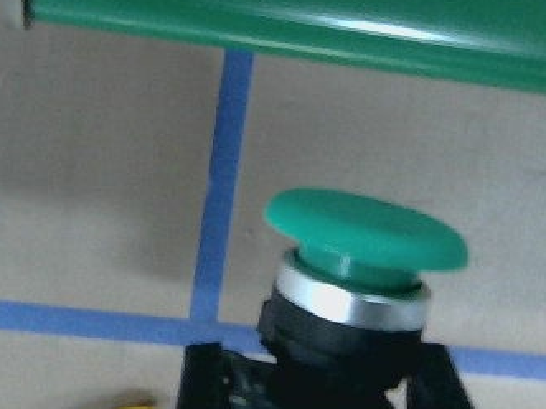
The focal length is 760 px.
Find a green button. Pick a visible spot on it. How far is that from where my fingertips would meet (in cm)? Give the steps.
Where the fingertips would meet: pixel (322, 384), depth ≈ 16.0 cm
Green button: pixel (363, 243), depth ≈ 14.6 cm
Ahead = object depth - fingertip depth = 14.6 - 16.0 = -1.4 cm
Right of the fingertips ≈ 0.7 cm
Down from the fingertips ≈ -3.2 cm
Distance = √(ahead² + right² + down²) = √((-1.4)² + 0.7² + (-3.2)²) = 3.6 cm
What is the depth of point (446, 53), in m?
0.198
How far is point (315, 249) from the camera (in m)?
0.152
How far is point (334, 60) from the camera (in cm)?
19.7
